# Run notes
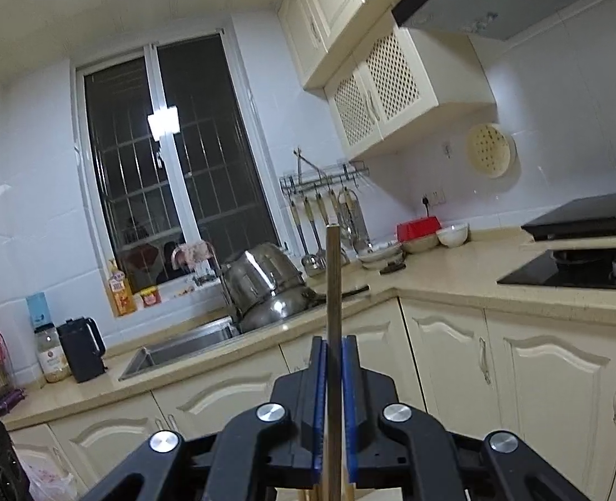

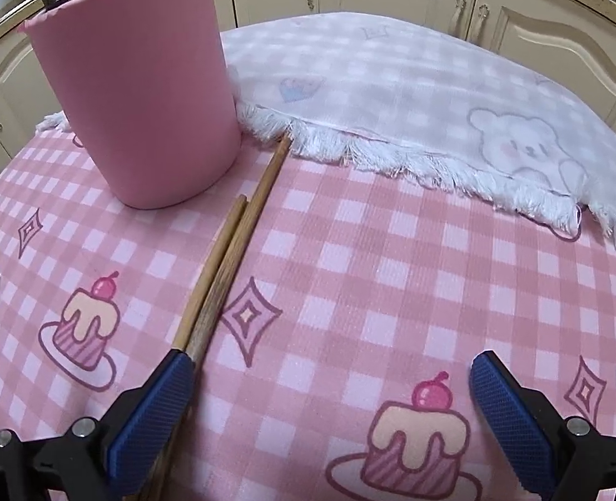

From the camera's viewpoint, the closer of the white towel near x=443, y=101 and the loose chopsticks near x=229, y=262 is the loose chopsticks.
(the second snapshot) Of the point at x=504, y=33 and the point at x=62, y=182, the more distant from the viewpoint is the point at x=504, y=33.
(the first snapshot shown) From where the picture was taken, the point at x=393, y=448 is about 0.07 m away.
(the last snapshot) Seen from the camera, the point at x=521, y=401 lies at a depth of 0.07 m.
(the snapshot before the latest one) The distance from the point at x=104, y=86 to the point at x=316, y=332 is 1.66 m.
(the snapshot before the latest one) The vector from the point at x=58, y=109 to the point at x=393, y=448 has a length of 1.93 m.
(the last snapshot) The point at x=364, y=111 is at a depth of 0.18 m.
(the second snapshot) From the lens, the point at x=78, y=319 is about 0.13 m away.
